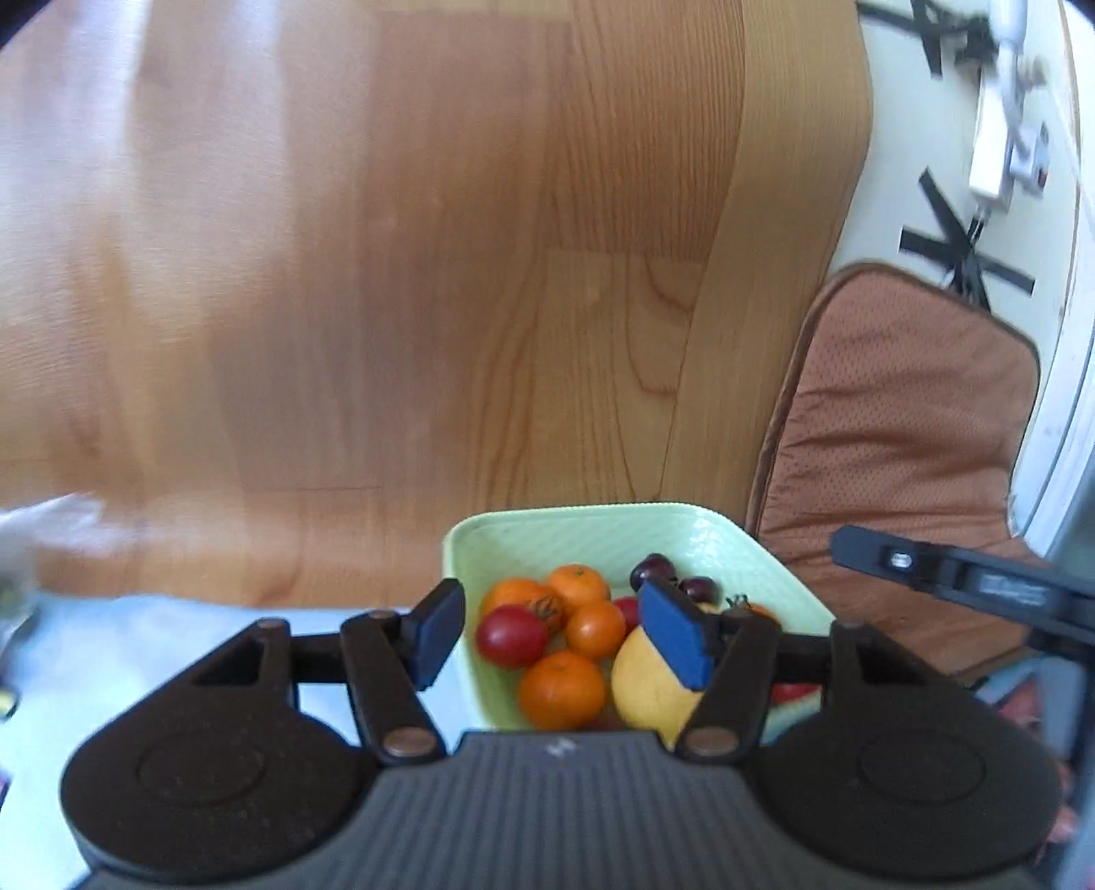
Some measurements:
Jaw opening for the red tomato seen at [511, 638]?
About 0.030 metres
Between the orange fruit seen at [564, 690] and the pale-green ribbed plastic bowl seen at [488, 548], what's the distance?
About 0.105 metres
Is the pale-green ribbed plastic bowl or is the red tomato seen at [511, 638] the farther one from the camera?
The pale-green ribbed plastic bowl
What distance separates the orange fruit seen at [564, 690] from the camera?
About 0.194 metres
